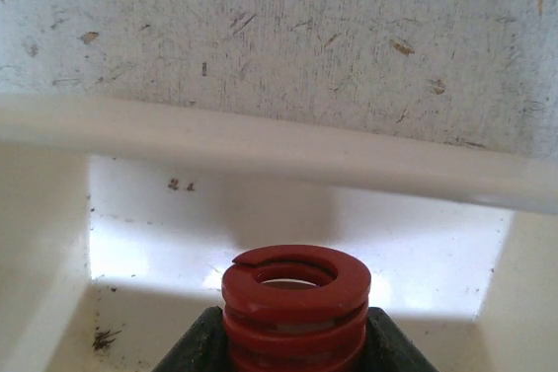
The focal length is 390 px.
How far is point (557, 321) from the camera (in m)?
0.097
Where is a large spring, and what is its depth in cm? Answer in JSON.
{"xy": [296, 298], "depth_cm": 7.5}
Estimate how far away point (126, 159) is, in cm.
10.8
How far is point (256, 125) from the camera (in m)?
0.100
